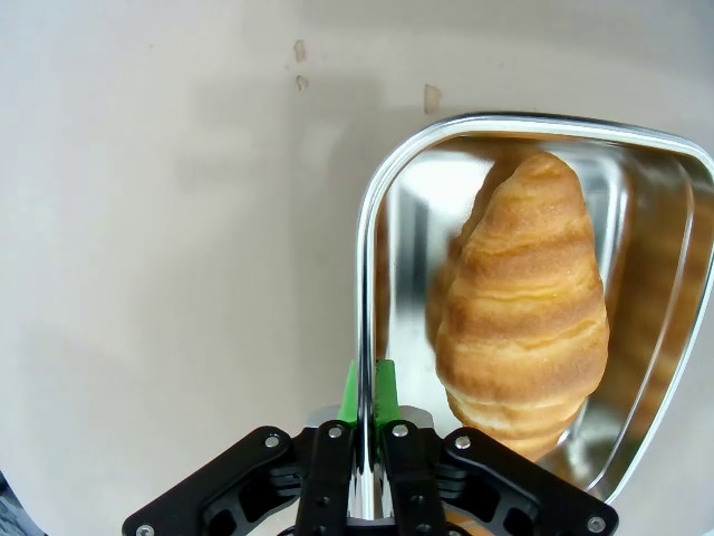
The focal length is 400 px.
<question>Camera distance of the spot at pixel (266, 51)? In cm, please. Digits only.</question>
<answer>14.7</answer>
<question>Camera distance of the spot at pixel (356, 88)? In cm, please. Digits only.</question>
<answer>15.1</answer>
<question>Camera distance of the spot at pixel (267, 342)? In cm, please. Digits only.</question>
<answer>18.6</answer>
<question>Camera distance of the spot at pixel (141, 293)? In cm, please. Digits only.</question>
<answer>18.0</answer>
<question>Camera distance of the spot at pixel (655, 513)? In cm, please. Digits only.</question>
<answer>24.1</answer>
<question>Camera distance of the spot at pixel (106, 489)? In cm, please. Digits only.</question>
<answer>23.0</answer>
